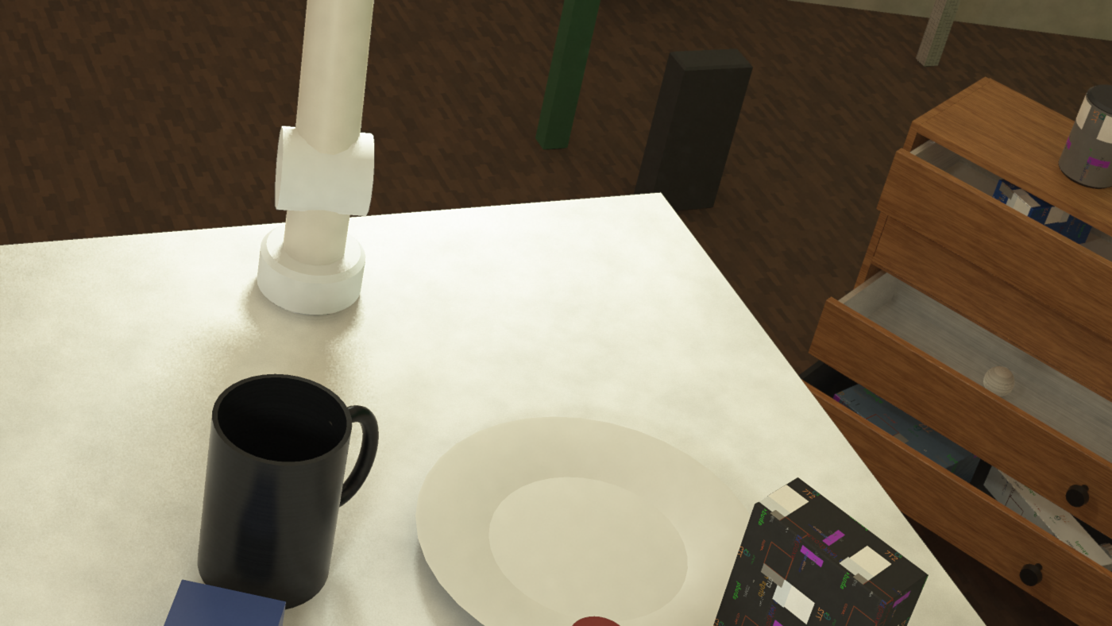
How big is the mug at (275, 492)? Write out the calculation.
Real size ≈ 12.6 cm
Edges: (245, 592), (310, 380)
Size in pixels = sqrt((310 - 245)^2 + (592 - 380)^2) = 222 px
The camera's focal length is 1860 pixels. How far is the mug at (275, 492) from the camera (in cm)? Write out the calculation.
Distance from the camera = focal length * real size / size in pixels = 1860 * 12.6 / 222 = 105.6 cm
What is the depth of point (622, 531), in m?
1.18
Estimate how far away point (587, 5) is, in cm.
298.4
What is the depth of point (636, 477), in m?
1.22
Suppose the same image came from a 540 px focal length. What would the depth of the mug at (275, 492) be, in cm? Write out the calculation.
Distance from the camera = focal length * real size / size in pixels = 540 * 12.6 / 222 = 30.6 cm
